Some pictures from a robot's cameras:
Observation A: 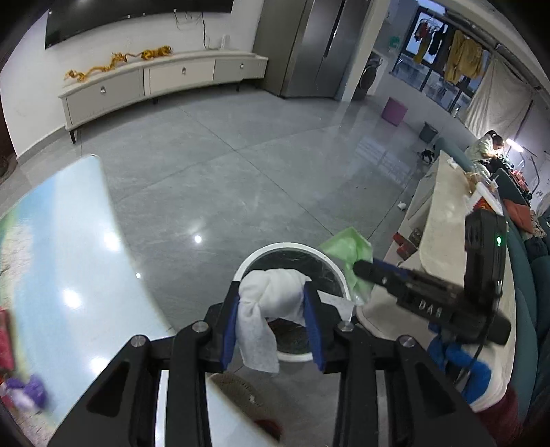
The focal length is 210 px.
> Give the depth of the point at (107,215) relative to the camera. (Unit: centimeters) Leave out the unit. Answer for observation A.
18.8
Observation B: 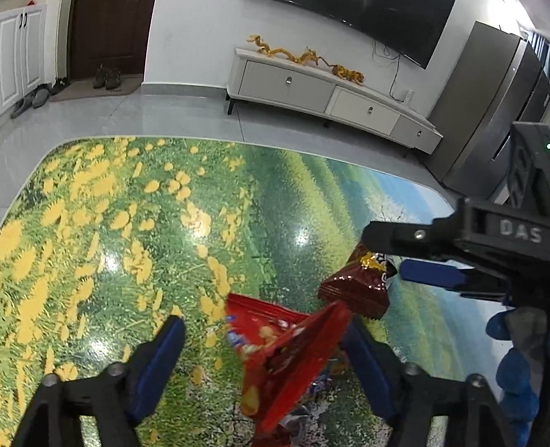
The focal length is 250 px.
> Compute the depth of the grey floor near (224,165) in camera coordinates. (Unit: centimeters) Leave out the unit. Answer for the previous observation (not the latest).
98.9
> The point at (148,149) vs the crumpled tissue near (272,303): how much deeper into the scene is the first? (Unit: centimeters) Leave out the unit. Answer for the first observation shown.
85.4
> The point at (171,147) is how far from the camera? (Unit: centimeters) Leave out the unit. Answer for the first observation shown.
100.2
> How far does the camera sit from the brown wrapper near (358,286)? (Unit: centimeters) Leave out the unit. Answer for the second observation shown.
15.1
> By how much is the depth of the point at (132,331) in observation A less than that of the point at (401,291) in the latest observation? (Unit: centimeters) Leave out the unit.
6.1
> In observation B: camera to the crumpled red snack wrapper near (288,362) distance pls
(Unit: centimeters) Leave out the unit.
8.9
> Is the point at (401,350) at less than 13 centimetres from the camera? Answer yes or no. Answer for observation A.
Yes.
